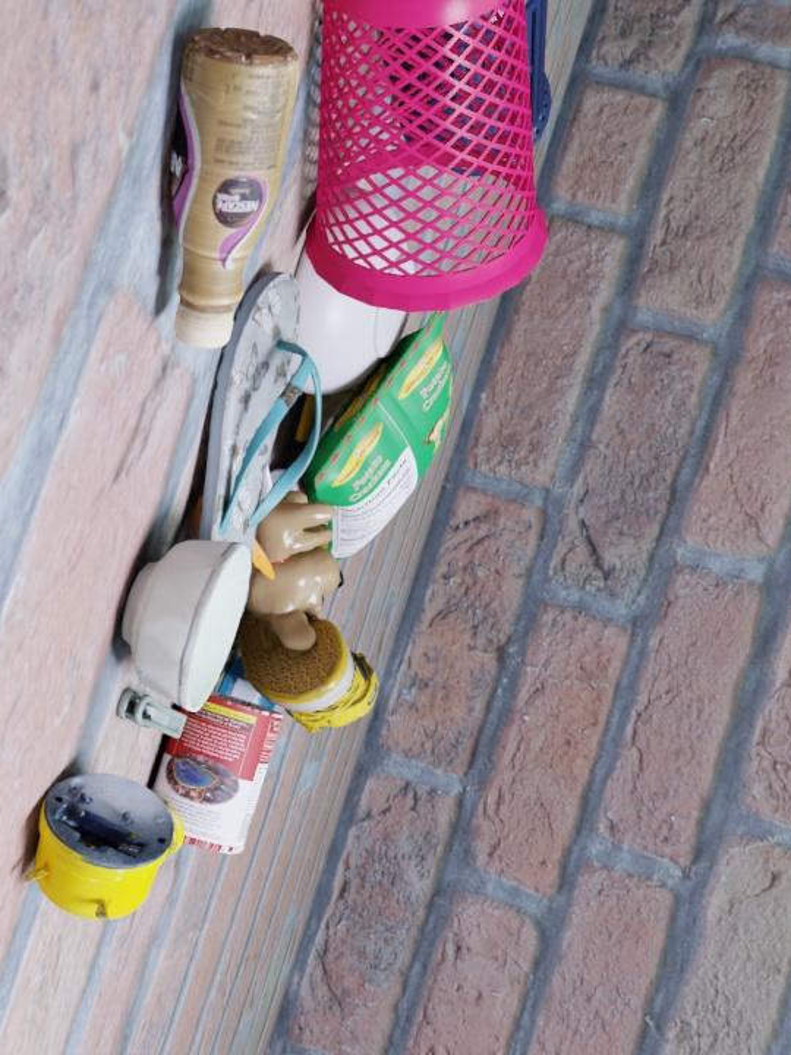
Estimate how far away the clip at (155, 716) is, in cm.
95.8
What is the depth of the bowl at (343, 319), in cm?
113.1
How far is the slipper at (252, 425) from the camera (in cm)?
95.7
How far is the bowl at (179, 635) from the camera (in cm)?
89.2
